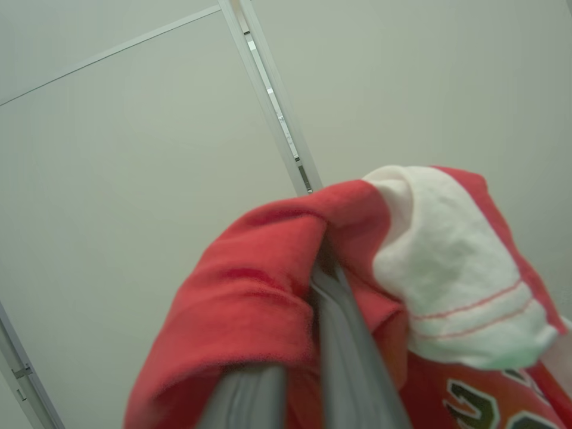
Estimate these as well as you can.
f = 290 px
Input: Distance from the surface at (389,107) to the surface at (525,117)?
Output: 0.427 metres.
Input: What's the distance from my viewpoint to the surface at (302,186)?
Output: 0.873 metres.
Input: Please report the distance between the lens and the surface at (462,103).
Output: 0.852 metres.
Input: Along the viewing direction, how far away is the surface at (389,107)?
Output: 0.854 metres.
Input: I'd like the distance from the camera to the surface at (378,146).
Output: 0.860 metres.
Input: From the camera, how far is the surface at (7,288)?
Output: 0.847 metres.
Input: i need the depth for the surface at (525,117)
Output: 0.854 metres.
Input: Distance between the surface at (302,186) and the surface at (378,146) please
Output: 0.253 metres.
